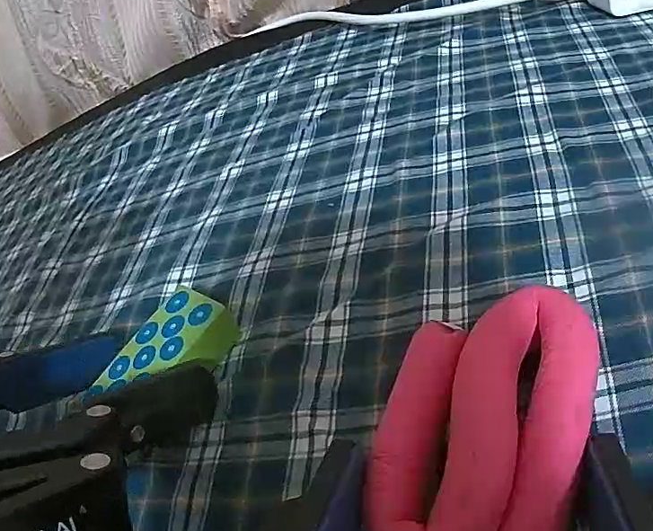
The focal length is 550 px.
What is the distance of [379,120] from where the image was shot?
10.34 inches

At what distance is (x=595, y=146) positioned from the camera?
0.626ft

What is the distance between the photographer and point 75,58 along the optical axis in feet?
1.582

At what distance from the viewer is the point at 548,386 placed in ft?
0.359

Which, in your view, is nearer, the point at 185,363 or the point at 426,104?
the point at 185,363

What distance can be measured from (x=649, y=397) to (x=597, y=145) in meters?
0.113

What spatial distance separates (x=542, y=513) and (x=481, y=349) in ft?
0.134

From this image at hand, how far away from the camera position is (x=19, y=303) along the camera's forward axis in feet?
0.949

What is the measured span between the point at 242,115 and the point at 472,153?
0.552ft

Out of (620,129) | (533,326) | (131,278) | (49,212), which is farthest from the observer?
(49,212)

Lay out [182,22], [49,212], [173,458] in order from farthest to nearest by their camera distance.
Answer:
1. [182,22]
2. [49,212]
3. [173,458]

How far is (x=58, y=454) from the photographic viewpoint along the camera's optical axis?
11.3 cm

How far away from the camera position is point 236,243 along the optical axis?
9.24 inches

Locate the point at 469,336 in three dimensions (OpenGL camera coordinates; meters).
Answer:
(0.034, -0.017, -0.130)

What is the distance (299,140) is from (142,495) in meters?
0.184

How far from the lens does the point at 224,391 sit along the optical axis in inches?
6.95

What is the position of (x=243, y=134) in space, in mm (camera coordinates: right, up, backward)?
(-50, 75, -313)

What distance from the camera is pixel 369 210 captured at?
214 millimetres

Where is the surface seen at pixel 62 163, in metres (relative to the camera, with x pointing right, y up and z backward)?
(-0.235, 0.090, -0.440)

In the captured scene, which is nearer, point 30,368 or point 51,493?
point 51,493

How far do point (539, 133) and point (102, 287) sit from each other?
8.35 inches

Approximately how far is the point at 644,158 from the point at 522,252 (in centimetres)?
6.5
